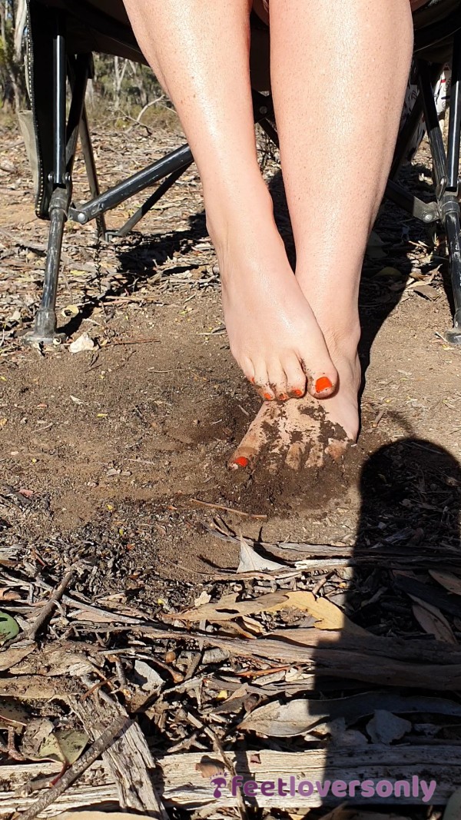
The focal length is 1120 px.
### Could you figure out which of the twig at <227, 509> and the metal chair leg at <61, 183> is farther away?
metal chair leg

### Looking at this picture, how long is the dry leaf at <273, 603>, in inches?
6.1

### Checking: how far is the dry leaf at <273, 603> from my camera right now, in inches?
34.0

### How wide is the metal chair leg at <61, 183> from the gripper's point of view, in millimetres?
20

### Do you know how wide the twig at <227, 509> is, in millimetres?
4

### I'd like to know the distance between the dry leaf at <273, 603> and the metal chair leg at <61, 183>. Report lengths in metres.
0.659

